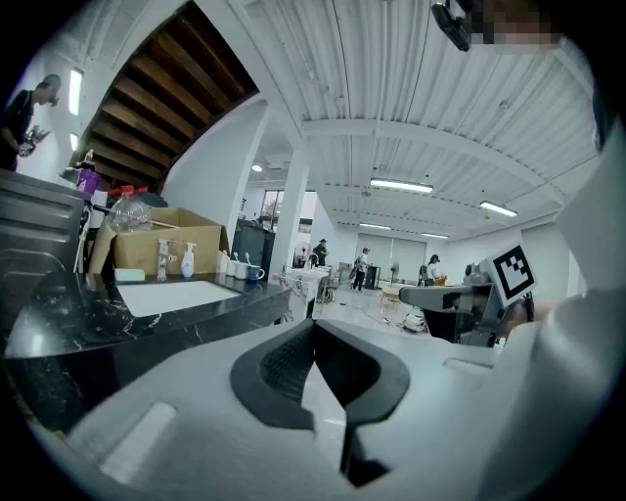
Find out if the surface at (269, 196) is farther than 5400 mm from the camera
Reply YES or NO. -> NO
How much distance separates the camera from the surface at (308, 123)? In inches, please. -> 67.6
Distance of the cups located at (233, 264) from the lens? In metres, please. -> 0.865
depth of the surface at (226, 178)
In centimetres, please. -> 123.6
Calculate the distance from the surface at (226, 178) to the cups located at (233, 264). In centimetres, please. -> 92.9
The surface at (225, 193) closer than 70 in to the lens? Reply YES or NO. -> YES
